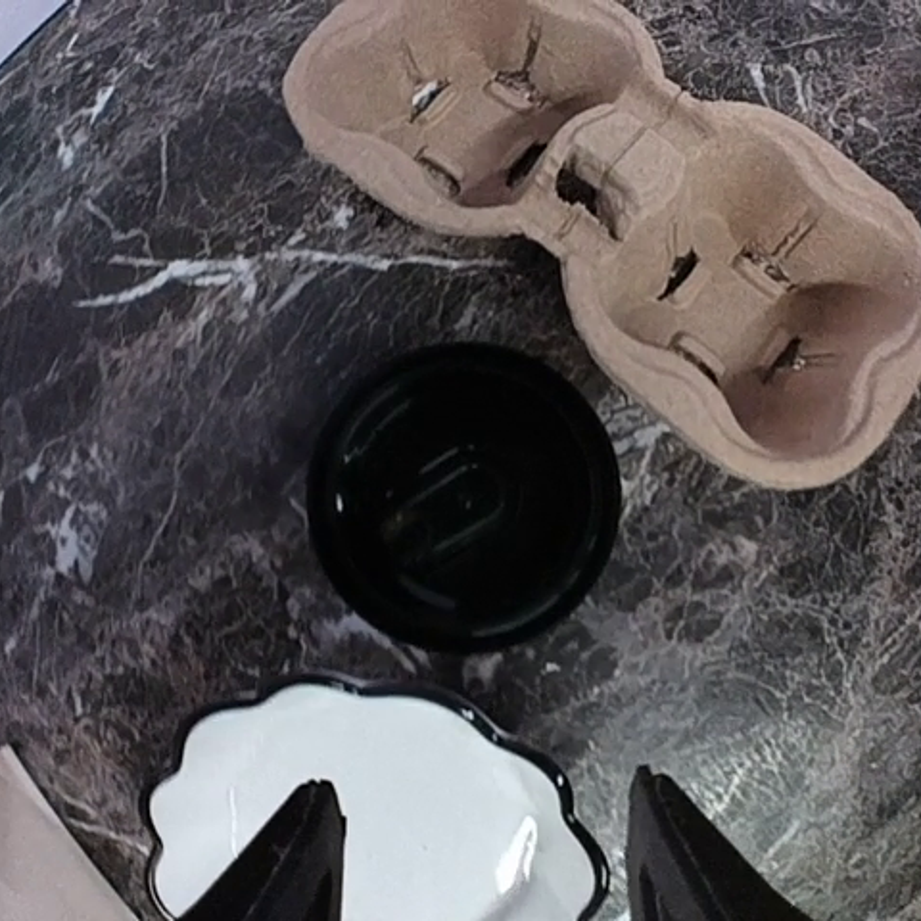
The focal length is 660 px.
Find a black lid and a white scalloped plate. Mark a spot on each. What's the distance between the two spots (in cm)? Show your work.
Black lid: pixel (467, 490), depth ≈ 20.2 cm
White scalloped plate: pixel (467, 833), depth ≈ 18.9 cm
Gap across the image ≈ 11.1 cm
Depth gap = 20.2 − 18.9 = 1.3 cm
Straight-line distance = √(gap across the image² + depth gap²) = √(11.1² + 1.3²) = 11.2 cm
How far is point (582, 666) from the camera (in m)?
0.20
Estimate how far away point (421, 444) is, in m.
0.20
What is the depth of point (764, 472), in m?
0.16
